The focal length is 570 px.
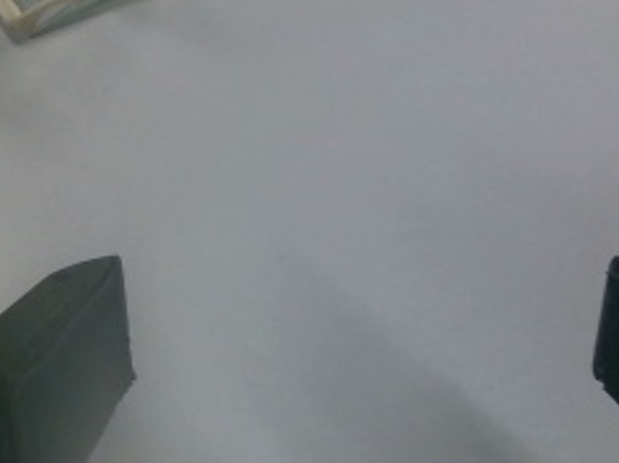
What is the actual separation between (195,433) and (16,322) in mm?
87

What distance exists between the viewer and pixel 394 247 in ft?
0.572

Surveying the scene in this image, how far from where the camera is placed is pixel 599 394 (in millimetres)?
138

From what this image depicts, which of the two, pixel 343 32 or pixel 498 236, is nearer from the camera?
pixel 498 236

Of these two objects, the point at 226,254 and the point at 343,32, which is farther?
the point at 343,32

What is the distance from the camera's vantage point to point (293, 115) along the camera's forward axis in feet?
0.715

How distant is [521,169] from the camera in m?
0.187

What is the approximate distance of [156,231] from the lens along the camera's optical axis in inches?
7.55

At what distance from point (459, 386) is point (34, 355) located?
10.9cm

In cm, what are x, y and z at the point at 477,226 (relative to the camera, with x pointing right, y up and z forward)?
(5.2, 0.2, 17.5)

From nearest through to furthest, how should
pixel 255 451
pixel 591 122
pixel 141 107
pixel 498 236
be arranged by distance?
pixel 255 451, pixel 498 236, pixel 591 122, pixel 141 107

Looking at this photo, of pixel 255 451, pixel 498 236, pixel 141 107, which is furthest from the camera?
pixel 141 107

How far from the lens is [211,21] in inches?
10.41

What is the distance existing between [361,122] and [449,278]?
7.4 cm

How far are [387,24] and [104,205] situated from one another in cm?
14.0

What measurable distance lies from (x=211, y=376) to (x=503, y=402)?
7.9 cm

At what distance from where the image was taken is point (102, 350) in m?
0.085

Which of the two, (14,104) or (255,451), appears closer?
(255,451)

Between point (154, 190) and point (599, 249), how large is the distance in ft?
0.486

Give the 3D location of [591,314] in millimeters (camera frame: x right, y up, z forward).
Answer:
(77, -23, 153)

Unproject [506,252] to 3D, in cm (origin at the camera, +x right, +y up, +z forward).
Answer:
(5.9, -0.6, 16.8)

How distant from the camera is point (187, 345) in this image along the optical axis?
0.164 meters

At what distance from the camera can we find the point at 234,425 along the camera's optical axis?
14.8 centimetres
